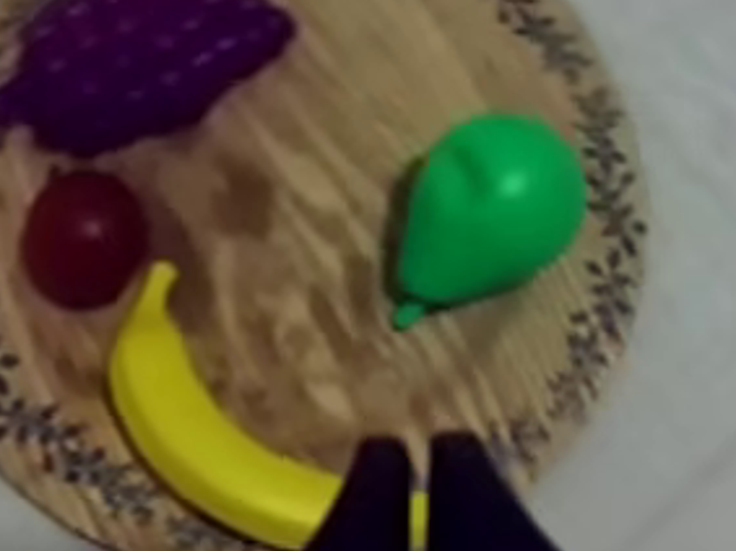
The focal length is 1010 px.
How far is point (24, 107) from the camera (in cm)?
39.0
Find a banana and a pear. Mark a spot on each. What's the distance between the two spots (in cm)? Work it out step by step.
Banana: pixel (191, 432), depth ≈ 35.9 cm
Pear: pixel (487, 211), depth ≈ 38.5 cm
Gap in the image plane ≈ 13.7 cm
Depth gap = 38.5 - 35.9 = 2.6 cm
Straight-line distance = sqrt(gap in the image plane^2 + depth gap^2) = sqrt(13.7^2 + 2.6^2) = 13.9 cm
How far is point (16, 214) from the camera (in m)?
0.403
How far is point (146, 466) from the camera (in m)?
0.384
